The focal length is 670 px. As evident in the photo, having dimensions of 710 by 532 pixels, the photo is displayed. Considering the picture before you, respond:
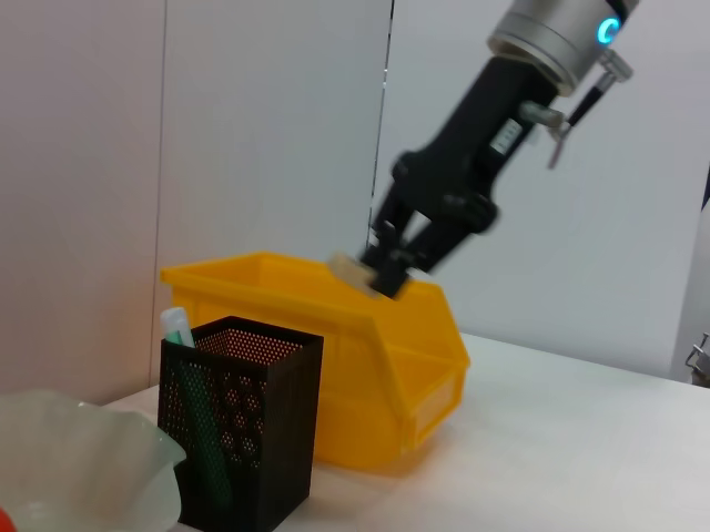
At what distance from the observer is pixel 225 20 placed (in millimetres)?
616

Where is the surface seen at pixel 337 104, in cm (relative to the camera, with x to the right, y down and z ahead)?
(-1.2, -19.8, 81.4)

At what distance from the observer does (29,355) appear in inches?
19.48

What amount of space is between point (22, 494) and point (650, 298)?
27.07 inches

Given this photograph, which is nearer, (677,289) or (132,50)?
(132,50)

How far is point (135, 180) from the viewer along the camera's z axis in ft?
1.822

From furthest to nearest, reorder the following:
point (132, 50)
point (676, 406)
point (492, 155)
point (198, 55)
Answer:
point (676, 406) → point (198, 55) → point (132, 50) → point (492, 155)

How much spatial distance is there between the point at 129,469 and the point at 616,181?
64.4 centimetres

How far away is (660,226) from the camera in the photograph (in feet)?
2.593

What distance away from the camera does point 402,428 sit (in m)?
0.456

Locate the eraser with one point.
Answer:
(352, 269)

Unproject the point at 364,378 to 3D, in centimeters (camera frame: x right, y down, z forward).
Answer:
(1.2, 7.5, 46.1)

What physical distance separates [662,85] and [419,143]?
0.292 metres

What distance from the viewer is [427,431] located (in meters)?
0.491

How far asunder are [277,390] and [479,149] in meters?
0.173

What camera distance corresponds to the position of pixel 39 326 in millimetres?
499

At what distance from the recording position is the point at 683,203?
777mm

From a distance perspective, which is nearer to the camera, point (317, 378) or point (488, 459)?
point (317, 378)
